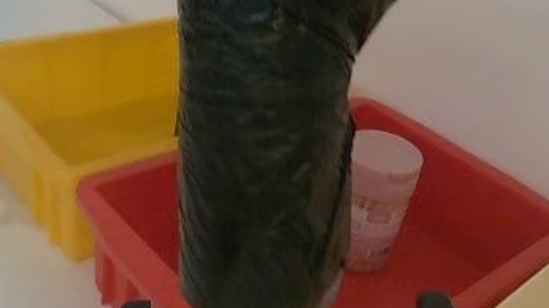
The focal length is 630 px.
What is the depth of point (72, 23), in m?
0.667
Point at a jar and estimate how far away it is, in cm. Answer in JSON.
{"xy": [384, 196], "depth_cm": 36.4}
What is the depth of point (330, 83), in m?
0.152
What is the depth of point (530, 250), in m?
0.336
